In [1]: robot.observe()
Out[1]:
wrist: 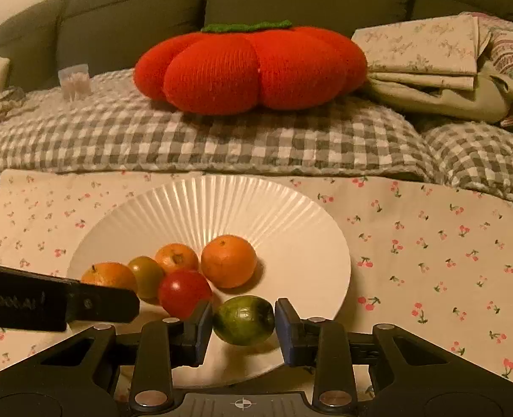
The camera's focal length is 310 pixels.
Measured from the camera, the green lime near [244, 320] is 13cm away.
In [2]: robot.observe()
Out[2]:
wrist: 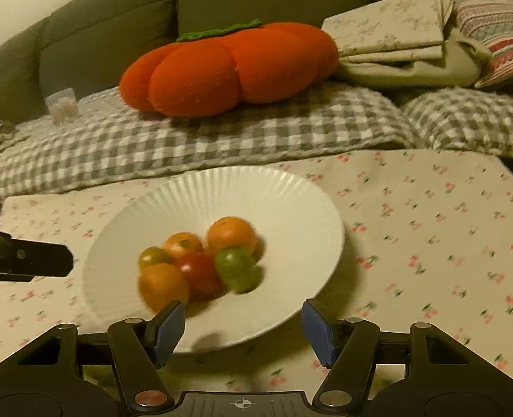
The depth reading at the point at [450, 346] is 7cm.
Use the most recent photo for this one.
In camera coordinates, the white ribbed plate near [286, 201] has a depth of 28cm.
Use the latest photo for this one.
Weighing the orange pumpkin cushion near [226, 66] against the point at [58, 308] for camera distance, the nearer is the point at [58, 308].
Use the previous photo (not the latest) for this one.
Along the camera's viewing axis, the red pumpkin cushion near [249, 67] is 35cm out.
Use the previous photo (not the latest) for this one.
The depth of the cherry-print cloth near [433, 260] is 26cm.
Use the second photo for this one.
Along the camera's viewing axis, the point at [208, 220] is 30cm out.
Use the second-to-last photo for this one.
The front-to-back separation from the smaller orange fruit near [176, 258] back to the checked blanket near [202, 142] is 16cm.
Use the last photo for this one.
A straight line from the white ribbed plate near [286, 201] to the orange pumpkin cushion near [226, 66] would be 21cm long.
